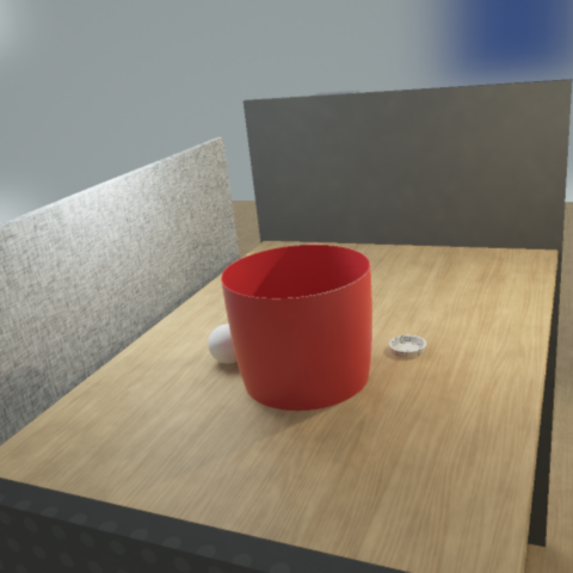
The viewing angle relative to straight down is 68°.
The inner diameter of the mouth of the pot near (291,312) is 0.246 metres.
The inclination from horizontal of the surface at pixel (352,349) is 86°.
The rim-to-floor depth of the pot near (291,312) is 0.200 metres.
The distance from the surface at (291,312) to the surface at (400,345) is 0.329 metres.
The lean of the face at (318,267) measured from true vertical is 1°.
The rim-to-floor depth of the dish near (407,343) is 0.012 metres.
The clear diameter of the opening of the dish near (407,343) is 0.060 metres.
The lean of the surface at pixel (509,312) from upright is 90°.
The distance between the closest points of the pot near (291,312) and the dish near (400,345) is 0.054 metres.
